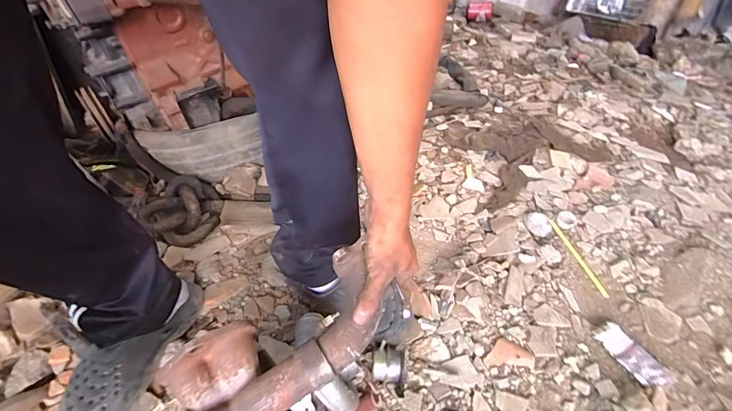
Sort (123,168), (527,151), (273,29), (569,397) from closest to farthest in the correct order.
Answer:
(273,29), (569,397), (123,168), (527,151)

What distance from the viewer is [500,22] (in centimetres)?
196.1

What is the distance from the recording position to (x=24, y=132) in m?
0.358

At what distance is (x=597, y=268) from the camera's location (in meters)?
0.781

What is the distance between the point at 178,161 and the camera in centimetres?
87.9

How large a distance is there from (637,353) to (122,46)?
1.177 meters

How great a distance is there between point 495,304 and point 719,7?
211.1 centimetres

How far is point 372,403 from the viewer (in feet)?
1.818

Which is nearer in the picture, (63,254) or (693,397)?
(63,254)

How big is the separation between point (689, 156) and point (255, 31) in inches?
51.32

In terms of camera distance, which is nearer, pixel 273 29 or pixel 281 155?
pixel 273 29

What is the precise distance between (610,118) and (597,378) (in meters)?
1.027

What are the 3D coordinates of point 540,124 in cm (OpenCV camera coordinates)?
(58.2, -27.1, 122.4)

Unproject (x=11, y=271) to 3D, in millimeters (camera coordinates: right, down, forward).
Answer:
(-371, 69, 384)

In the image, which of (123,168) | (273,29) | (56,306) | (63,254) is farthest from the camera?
(123,168)

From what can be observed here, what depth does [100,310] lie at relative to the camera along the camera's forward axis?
0.524 m

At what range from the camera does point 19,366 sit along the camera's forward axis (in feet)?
1.916

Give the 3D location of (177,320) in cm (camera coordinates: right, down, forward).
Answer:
(-32.2, 19.6, 62.4)

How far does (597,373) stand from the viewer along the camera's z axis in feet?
1.931

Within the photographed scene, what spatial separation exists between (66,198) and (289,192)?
0.243m

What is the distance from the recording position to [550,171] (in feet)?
3.437

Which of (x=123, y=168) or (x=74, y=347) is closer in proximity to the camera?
(x=74, y=347)

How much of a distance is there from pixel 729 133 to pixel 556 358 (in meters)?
1.144
